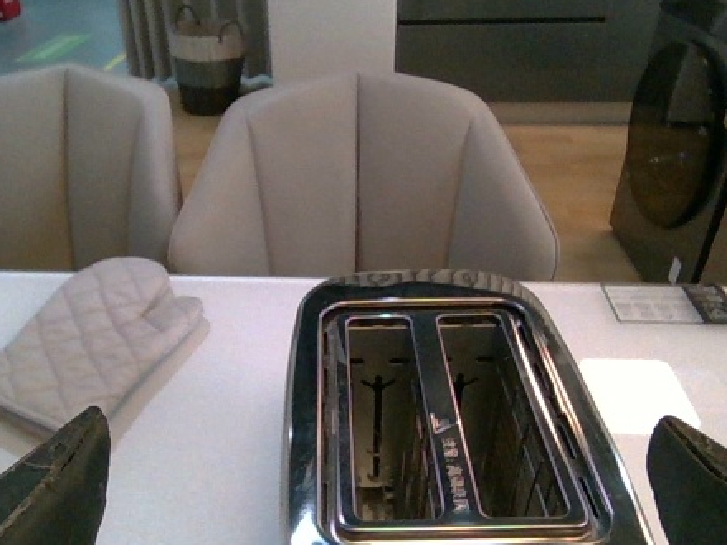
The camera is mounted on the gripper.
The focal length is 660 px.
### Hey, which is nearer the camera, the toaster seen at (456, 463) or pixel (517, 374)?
Between the toaster seen at (456, 463) and pixel (517, 374), the one closer to the camera is the toaster seen at (456, 463).

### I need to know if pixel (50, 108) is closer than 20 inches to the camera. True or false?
False.

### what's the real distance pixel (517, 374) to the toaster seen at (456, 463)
The Euclidean distance from pixel (517, 374) to the toaster seen at (456, 463) measures 8.7 centimeters.

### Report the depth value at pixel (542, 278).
Along the camera's viewing axis, pixel (542, 278) is 85.4 centimeters out.

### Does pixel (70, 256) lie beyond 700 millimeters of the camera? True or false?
True.

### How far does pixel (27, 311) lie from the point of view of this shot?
From the lens, pixel (27, 311) is about 73.0 centimeters away.

